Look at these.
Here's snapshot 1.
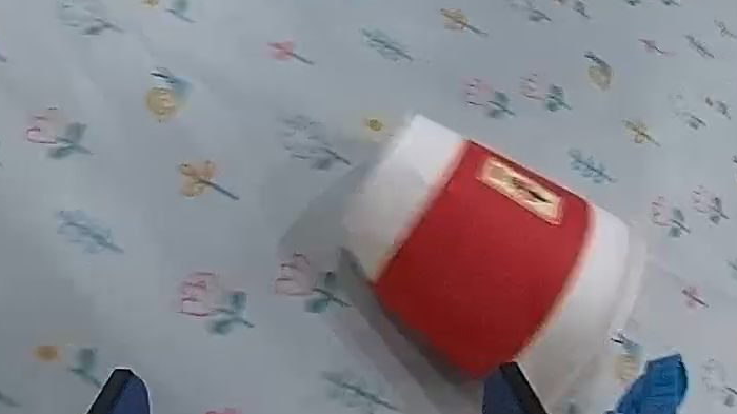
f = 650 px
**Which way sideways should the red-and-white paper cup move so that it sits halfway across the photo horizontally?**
left

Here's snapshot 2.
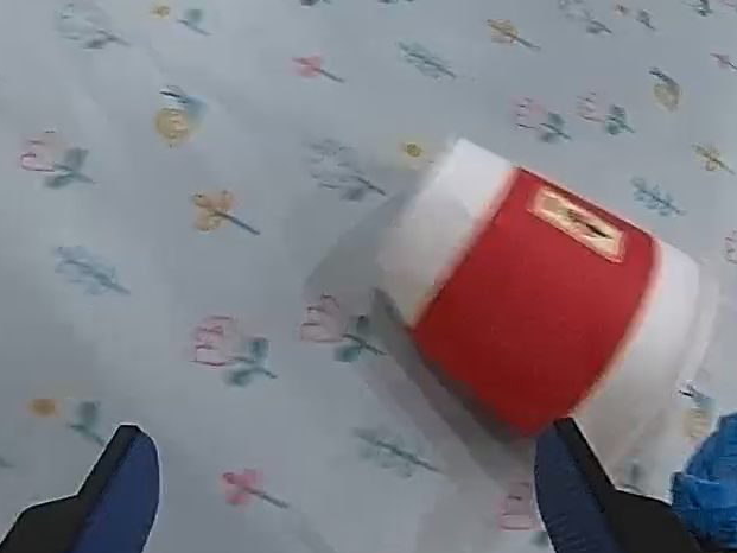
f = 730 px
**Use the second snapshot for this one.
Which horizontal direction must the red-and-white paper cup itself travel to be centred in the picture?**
left

